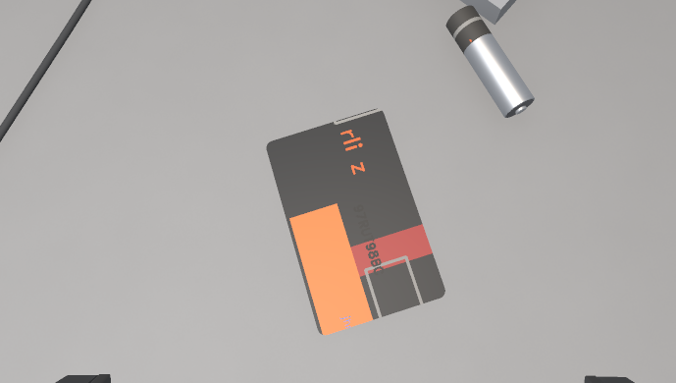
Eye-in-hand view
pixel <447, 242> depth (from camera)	20.4 cm.
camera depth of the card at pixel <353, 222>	20.9 cm.
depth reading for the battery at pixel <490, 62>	20.7 cm.
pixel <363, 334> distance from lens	19.9 cm.
